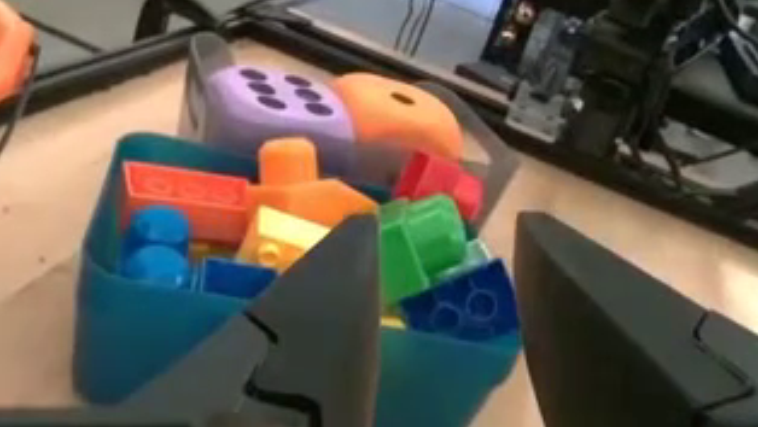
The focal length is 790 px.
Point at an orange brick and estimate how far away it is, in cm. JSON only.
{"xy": [208, 194], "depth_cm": 36.9}
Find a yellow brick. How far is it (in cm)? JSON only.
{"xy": [283, 237], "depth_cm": 34.6}
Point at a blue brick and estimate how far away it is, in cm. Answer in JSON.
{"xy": [467, 309], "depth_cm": 33.3}
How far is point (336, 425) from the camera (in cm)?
6.7
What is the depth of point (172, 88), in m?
0.632
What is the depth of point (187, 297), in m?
0.285
